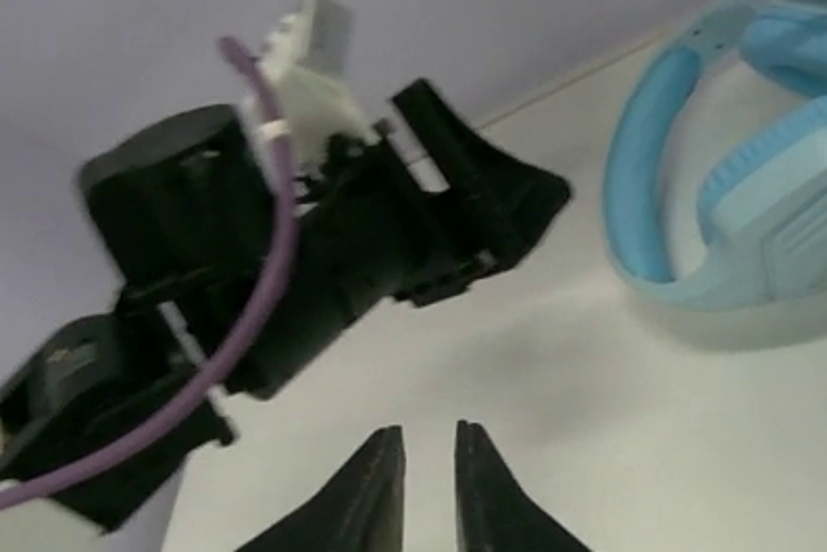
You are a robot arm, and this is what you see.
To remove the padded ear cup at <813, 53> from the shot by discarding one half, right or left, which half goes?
right
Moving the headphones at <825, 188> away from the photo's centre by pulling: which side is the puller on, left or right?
right
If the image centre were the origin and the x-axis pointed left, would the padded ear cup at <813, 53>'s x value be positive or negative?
negative
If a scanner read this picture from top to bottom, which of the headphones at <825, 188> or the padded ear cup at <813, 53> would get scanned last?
the headphones
